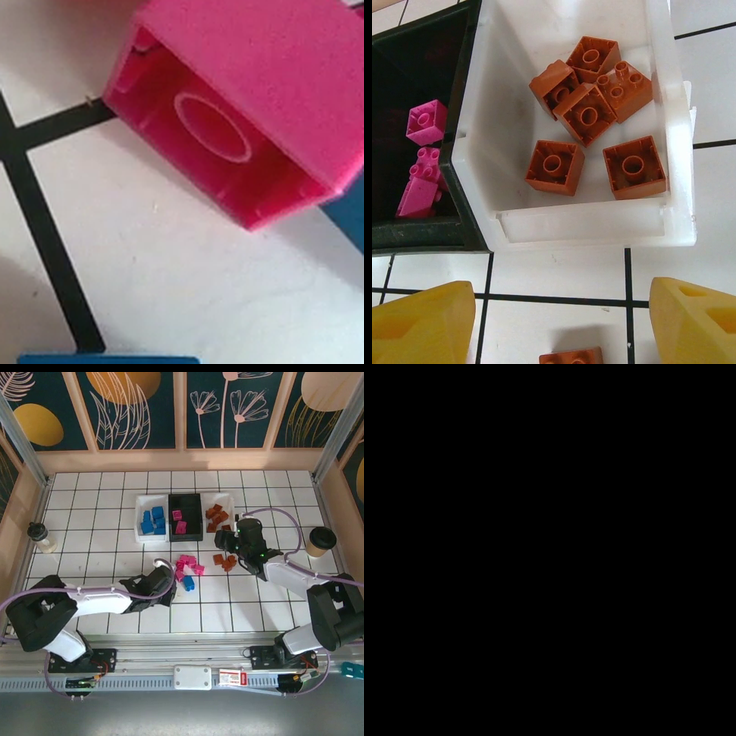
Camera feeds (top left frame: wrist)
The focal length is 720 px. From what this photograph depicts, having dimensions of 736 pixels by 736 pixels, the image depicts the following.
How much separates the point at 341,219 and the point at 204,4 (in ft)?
0.148

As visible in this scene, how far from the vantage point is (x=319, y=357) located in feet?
0.368

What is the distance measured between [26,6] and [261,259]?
0.054 m

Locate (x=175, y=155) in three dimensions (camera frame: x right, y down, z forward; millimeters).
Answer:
(-1, -4, 111)

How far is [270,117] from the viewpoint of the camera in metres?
0.085

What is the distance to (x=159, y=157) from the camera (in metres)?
0.113

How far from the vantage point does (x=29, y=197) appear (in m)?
0.108

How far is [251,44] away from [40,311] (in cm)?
4.9

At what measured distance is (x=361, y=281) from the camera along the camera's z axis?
0.382ft

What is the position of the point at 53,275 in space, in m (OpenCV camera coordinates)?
(-0.019, 0.014, 0.106)

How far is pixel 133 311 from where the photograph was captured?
10.7 cm

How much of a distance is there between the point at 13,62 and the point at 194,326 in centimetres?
4.9

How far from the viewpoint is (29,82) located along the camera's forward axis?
111 millimetres

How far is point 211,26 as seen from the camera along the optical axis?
0.280 feet

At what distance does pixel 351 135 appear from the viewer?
0.086m

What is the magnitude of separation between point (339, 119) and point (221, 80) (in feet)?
0.048

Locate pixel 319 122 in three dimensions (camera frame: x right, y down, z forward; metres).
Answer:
(0.016, -0.007, 0.086)
